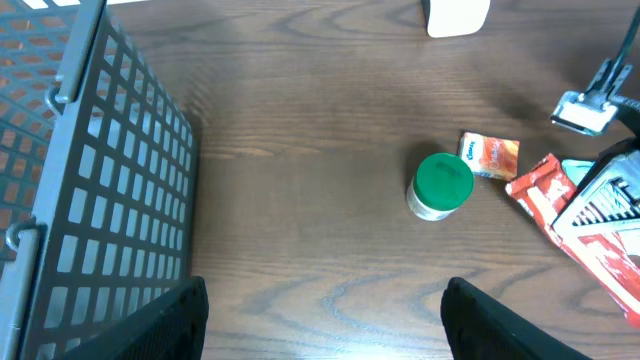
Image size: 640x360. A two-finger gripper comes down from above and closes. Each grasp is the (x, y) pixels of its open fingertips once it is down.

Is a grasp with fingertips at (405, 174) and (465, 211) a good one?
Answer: Yes

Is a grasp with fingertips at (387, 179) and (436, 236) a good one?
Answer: No

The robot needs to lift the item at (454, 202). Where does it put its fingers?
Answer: [[409, 166], [467, 210]]

